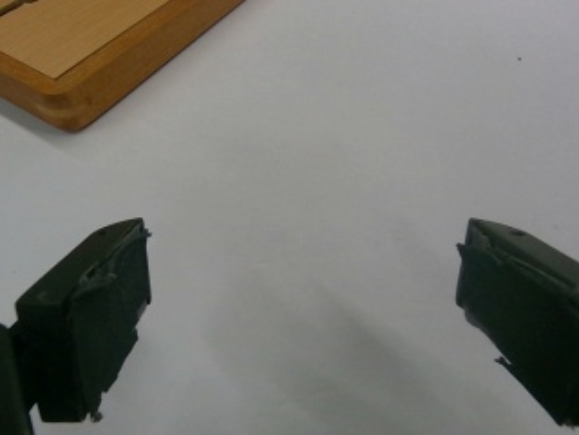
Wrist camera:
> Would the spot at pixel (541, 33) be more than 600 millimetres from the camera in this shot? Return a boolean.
false
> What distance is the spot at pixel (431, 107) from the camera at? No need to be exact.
193 millimetres
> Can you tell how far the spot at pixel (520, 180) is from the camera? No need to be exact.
173 millimetres
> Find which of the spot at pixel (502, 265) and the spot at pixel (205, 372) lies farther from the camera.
the spot at pixel (205, 372)
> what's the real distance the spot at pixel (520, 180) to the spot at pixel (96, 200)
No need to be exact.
175 millimetres
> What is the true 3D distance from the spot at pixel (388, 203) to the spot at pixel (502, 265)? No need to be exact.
80 millimetres
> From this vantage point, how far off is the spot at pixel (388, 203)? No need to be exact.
160 millimetres
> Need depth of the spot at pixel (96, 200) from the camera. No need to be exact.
147 millimetres
